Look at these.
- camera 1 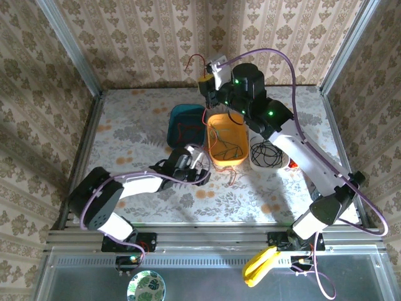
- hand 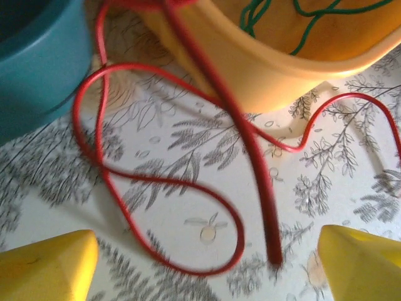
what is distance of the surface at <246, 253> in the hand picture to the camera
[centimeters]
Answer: around 12.7 cm
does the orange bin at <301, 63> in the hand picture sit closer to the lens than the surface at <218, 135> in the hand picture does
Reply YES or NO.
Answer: YES
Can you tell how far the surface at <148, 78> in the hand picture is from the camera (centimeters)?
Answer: around 14.4 cm
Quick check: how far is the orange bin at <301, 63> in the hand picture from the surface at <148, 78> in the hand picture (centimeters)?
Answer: around 9.0 cm
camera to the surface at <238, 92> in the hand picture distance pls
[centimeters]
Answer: around 12.1 cm
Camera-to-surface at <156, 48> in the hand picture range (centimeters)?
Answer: around 15.0 cm
